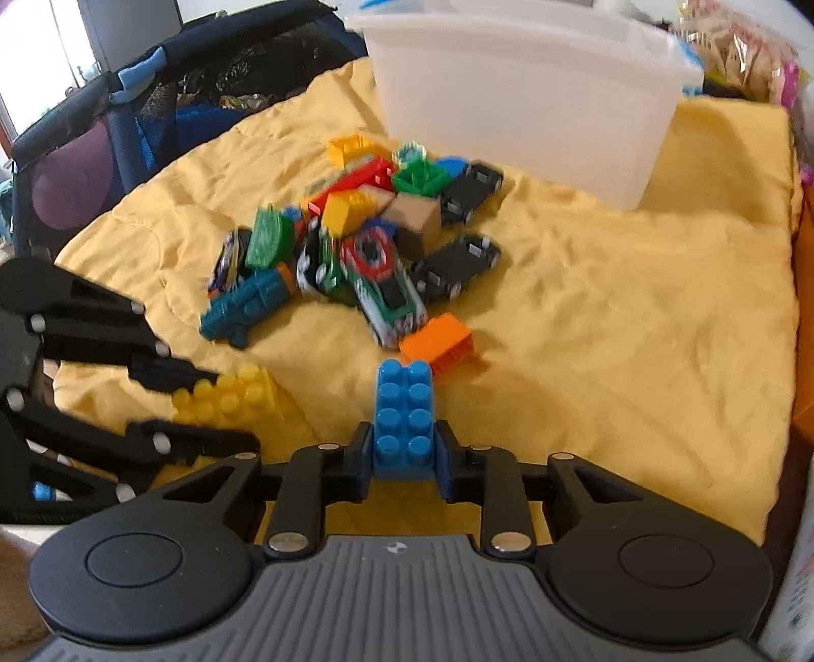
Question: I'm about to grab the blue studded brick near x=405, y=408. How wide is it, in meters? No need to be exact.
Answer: 0.02

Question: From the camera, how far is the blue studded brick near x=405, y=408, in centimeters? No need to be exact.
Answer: 13

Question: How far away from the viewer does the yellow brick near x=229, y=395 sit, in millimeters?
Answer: 140

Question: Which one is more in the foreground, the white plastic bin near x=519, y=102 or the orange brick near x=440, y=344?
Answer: orange brick

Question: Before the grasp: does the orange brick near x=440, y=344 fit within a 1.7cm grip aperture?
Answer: no

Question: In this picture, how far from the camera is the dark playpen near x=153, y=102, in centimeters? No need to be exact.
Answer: 39

